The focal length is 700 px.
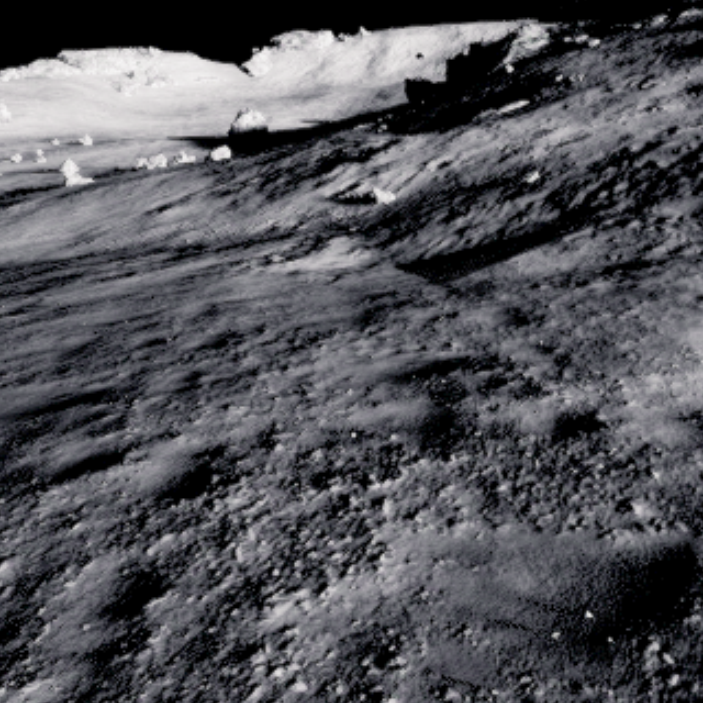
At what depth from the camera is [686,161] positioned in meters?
19.2

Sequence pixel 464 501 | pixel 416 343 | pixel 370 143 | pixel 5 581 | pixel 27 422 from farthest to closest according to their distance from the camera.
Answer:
pixel 370 143, pixel 416 343, pixel 27 422, pixel 464 501, pixel 5 581

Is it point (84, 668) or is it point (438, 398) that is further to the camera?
point (438, 398)

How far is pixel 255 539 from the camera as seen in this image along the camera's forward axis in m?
4.79

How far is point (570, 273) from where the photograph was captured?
12.6 m

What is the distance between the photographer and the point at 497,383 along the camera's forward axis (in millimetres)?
7600

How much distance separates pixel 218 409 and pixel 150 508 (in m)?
1.94

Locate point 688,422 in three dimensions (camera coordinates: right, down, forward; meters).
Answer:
(2.79, 0.53, 6.47)

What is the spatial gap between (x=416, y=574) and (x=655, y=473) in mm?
2164

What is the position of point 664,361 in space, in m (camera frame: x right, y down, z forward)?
(3.24, 0.02, 7.96)

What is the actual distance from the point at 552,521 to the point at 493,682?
1.56 metres

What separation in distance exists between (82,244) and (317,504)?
2038 centimetres

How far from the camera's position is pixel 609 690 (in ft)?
11.6

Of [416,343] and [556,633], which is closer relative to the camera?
[556,633]

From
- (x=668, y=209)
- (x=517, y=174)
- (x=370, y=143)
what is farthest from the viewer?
(x=370, y=143)

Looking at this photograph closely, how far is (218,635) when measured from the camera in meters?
3.91

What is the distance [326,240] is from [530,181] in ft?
20.9

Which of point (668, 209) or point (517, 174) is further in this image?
point (517, 174)

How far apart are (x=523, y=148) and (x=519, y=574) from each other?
2253 centimetres

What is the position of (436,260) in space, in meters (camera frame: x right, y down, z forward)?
(1.86, -2.14, 16.09)

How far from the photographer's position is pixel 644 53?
40037 millimetres

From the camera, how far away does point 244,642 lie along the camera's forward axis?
3.87 m

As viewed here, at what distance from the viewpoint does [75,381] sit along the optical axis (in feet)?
27.6
